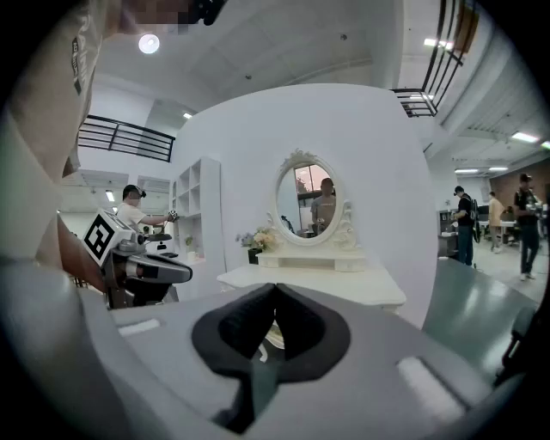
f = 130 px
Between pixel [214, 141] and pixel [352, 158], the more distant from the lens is pixel [214, 141].
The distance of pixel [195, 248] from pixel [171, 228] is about 2.4 feet.
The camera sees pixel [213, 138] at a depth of 5.4 feet.
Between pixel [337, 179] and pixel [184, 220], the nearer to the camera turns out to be pixel [337, 179].
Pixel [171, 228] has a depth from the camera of 6.3 feet.
